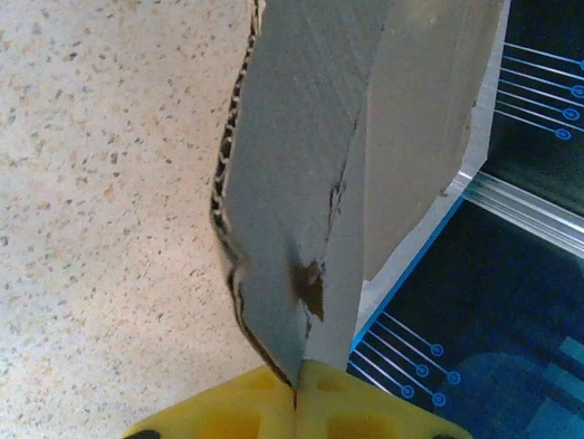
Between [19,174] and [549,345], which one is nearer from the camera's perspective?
[19,174]

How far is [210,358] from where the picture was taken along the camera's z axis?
0.327 metres

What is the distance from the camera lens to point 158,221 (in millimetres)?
218

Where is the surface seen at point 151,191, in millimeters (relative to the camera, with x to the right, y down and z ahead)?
(-67, -13, 206)

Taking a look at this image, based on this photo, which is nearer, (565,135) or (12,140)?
(12,140)

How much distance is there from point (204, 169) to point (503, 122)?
0.479 metres

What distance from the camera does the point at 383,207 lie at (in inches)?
16.97

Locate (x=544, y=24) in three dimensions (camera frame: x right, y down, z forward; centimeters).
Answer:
(24.2, -18.8, 41.8)

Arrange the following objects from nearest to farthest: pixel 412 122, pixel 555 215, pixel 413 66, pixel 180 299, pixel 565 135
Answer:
pixel 180 299 → pixel 413 66 → pixel 412 122 → pixel 565 135 → pixel 555 215

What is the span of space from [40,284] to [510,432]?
1.975 feet

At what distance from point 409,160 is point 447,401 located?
374 mm

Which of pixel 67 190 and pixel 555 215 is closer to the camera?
pixel 67 190

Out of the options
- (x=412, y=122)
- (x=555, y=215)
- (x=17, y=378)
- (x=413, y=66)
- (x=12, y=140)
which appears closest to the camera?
(x=12, y=140)

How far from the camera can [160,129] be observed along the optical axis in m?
0.192

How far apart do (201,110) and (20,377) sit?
152mm

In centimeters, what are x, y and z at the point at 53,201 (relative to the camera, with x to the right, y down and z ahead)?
(-9.5, -0.7, 17.0)

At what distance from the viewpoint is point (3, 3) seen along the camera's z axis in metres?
0.128

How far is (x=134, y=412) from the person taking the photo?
287 mm

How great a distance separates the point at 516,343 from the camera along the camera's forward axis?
0.605 metres

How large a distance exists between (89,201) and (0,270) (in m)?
0.043

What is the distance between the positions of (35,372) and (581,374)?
63.3cm

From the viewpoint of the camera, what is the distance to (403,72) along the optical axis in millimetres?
321

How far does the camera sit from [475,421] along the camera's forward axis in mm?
580
